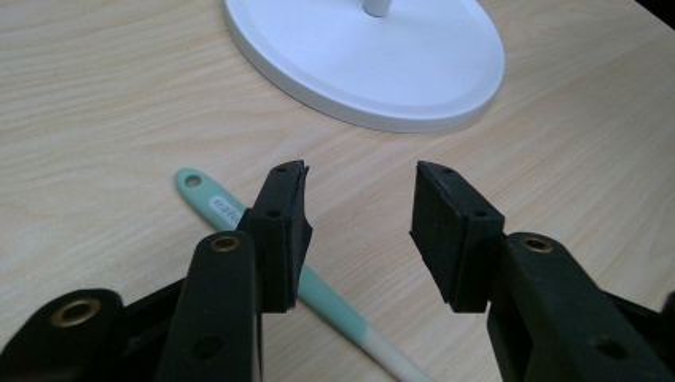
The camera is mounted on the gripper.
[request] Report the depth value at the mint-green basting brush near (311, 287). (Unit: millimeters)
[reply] The camera sees the mint-green basting brush near (311, 287) at a depth of 145 mm.
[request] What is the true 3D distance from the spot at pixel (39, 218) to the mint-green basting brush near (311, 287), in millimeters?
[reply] The spot at pixel (39, 218) and the mint-green basting brush near (311, 287) sit about 112 mm from each other.
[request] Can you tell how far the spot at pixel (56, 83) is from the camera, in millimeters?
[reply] The distance from the camera to the spot at pixel (56, 83) is 168 mm.
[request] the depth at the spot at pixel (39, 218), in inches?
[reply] From the viewpoint of this photo, the spot at pixel (39, 218) is 5.4 in away.
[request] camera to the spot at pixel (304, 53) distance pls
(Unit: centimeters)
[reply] From the viewpoint of this photo, the spot at pixel (304, 53) is 20.8 cm away.
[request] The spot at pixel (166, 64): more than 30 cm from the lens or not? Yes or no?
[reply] No.
